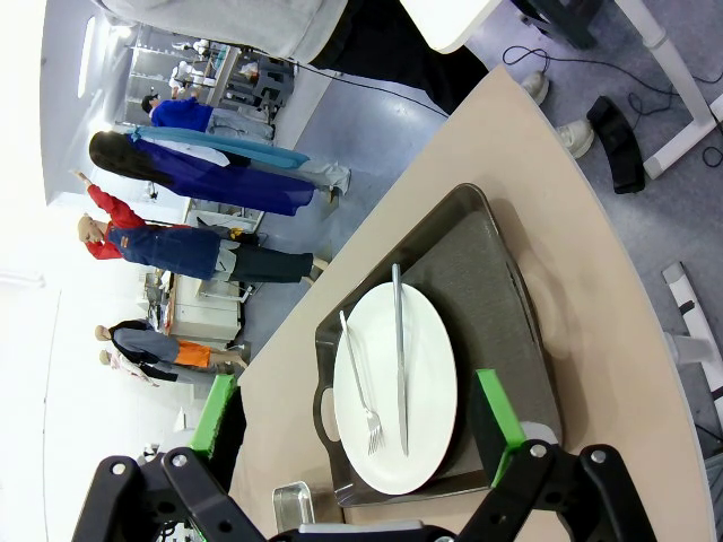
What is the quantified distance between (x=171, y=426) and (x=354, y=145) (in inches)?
151.20

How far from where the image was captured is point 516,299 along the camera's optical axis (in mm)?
353

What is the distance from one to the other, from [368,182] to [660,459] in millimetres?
2329

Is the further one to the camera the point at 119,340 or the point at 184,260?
the point at 119,340

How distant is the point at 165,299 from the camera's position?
14.466 feet

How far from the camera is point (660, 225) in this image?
94.6 cm

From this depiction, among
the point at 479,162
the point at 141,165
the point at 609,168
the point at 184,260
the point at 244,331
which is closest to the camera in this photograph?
the point at 479,162

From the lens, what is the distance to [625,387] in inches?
10.04

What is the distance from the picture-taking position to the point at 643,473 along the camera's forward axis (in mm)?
224

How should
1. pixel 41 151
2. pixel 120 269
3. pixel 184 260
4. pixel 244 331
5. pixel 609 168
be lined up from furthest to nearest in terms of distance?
pixel 120 269, pixel 244 331, pixel 41 151, pixel 184 260, pixel 609 168

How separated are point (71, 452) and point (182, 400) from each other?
1575mm

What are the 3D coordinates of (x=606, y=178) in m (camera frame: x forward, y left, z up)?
(1.116, -0.779, 0.318)

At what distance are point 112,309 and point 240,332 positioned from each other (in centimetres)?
183.1

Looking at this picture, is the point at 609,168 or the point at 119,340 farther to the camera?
the point at 119,340

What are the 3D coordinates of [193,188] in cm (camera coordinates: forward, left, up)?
(209.7, 93.9, 50.3)

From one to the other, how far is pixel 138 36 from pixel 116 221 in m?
2.632

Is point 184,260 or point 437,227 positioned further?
point 184,260

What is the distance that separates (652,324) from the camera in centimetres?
24.4

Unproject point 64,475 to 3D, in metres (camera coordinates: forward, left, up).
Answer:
(3.215, 3.256, -2.163)

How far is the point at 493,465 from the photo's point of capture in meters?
0.107

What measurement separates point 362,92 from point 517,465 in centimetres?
293.9

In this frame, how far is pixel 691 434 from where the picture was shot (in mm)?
200

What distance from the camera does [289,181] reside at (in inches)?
94.60
